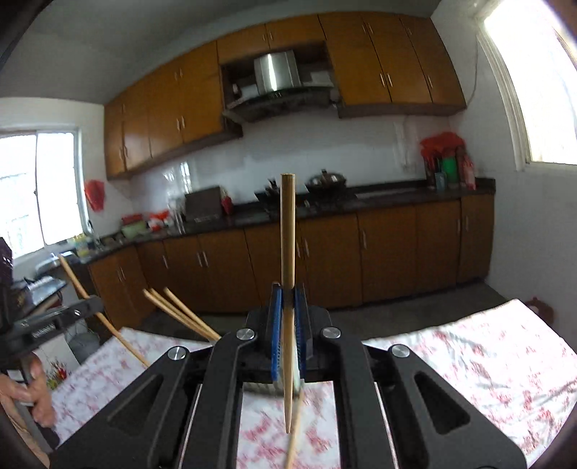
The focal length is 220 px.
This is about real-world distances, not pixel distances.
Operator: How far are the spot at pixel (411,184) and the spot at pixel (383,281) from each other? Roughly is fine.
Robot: ~3 ft
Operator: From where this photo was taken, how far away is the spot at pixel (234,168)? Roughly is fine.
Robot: ~7 ft
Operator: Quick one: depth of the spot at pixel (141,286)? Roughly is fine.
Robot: ~6 ft
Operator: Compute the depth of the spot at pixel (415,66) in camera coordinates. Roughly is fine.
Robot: ~4 ft
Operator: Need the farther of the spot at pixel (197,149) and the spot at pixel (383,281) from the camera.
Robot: the spot at pixel (197,149)
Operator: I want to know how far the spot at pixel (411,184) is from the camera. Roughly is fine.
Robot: ~6 ft
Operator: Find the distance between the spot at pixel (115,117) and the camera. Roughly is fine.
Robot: ~5 ft
